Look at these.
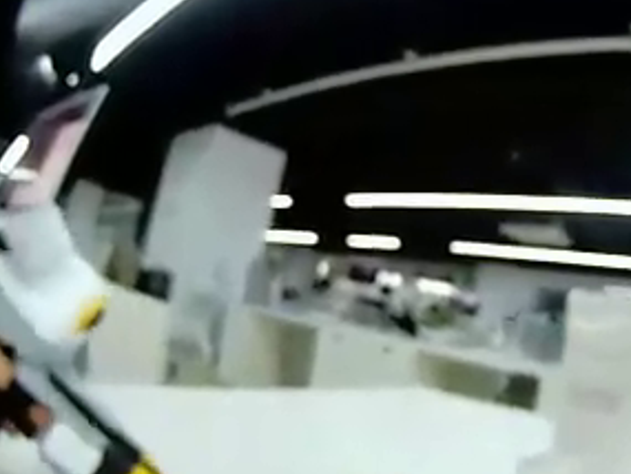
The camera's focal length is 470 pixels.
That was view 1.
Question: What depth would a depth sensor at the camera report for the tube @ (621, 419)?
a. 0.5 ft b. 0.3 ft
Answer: a.

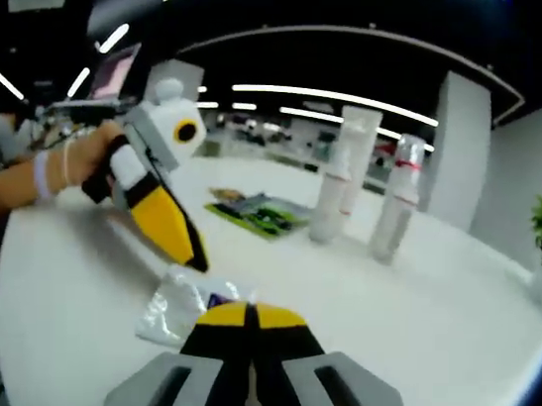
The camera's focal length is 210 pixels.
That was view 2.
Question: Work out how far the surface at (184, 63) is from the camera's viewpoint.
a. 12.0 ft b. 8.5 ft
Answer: a.

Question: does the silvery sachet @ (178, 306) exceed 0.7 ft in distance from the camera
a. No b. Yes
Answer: a.

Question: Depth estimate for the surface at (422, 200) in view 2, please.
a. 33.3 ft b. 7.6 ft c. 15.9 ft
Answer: b.

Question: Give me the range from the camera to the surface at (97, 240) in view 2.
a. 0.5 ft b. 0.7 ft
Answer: a.

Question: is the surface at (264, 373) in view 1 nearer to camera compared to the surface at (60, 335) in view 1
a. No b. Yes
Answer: a.

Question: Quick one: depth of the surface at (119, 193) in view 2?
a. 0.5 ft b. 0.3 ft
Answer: a.

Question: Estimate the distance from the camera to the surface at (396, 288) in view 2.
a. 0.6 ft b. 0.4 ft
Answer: a.

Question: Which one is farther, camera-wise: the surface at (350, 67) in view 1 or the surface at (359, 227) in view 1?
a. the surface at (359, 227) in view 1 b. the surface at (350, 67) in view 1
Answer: a.

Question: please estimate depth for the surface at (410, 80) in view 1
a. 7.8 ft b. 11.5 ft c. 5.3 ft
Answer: b.

